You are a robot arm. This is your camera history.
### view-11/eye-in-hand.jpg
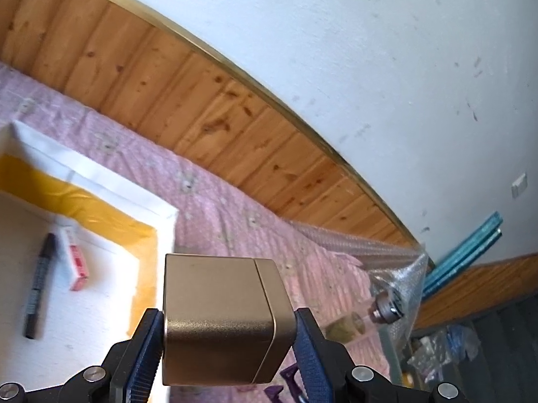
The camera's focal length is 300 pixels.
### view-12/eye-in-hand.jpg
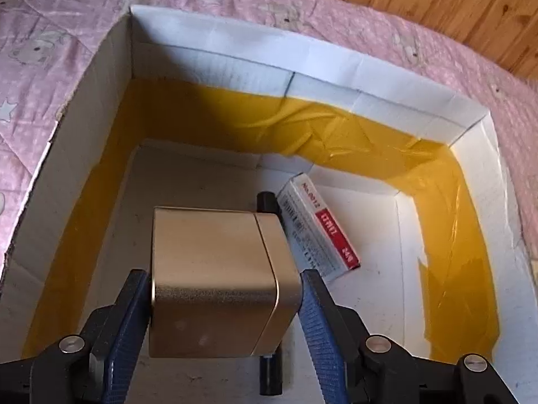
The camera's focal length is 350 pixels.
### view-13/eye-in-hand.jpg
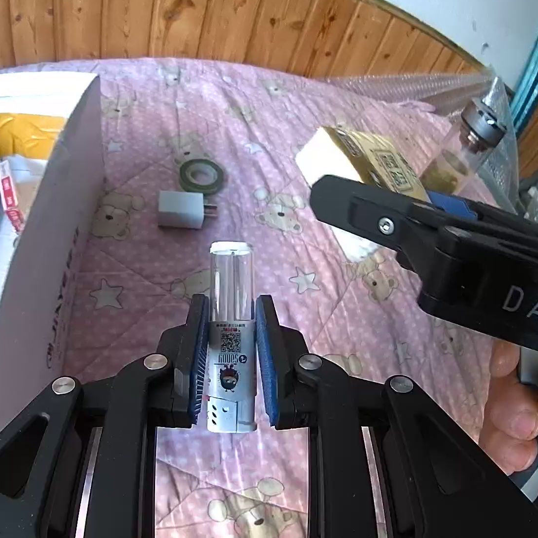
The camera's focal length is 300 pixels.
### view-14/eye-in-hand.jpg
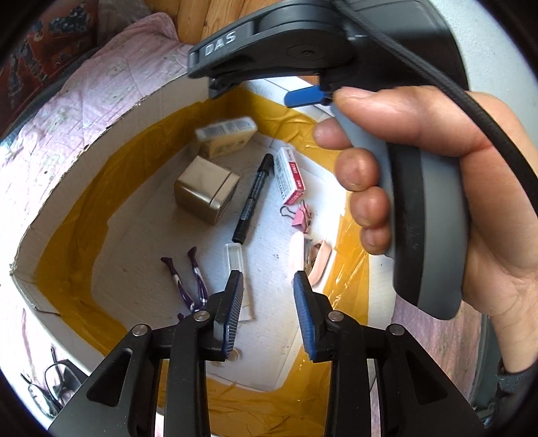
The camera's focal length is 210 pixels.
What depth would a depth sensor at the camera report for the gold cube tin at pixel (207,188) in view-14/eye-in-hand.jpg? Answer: 18.9 cm
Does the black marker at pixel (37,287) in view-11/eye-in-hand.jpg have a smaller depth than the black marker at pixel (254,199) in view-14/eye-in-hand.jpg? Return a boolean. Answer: false
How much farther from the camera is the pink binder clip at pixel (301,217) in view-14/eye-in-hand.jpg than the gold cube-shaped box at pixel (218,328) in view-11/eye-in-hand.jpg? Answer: 14.8 cm
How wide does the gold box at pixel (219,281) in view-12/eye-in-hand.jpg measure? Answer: 5.0 cm
